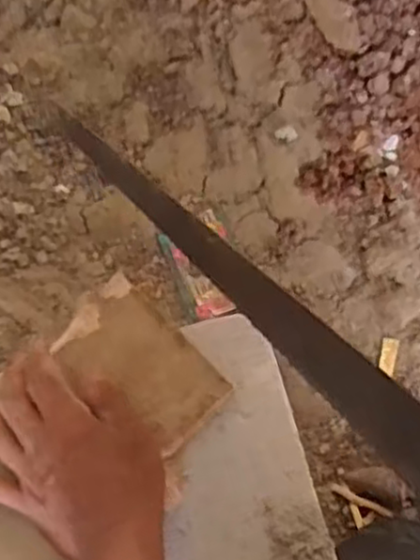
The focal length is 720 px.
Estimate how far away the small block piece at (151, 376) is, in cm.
47.4
